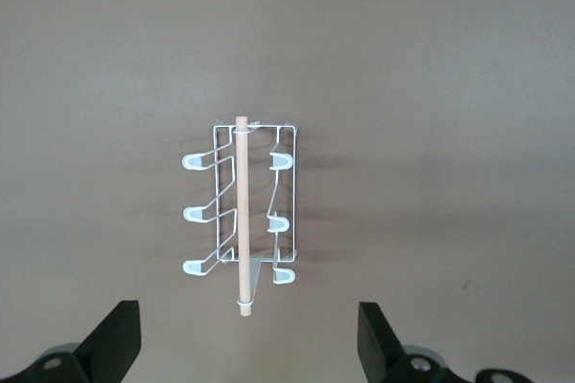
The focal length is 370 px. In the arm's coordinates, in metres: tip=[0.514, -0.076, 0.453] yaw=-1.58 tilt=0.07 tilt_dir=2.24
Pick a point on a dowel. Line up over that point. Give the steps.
Dowel: at (241, 120)
Going straight down, the gripper lands at: (281, 185)
Offset right in the picture ≈ -0.039 m
Offset up in the picture ≈ 0.101 m
Picture right, in the arm's axes = (cos(yaw), sin(yaw)) = (cos(-1.58), sin(-1.58)) = (-0.009, -1.000)
Picture up, in the arm's axes = (-sin(yaw), cos(yaw)) = (1.000, -0.009)
Move = offset right · picture right + offset up · picture up = -0.039 · (-0.009, -1.000) + 0.101 · (1.000, -0.009) = (0.101, 0.038) m
New position = tip + move = (0.514, -0.076) + (0.101, 0.038) = (0.615, -0.038) m
Distance to move = √(0.101² + 0.038²) = 0.108 m
Already lined up (within 0.02 m)? 0.108 ≥ 0.02, so no
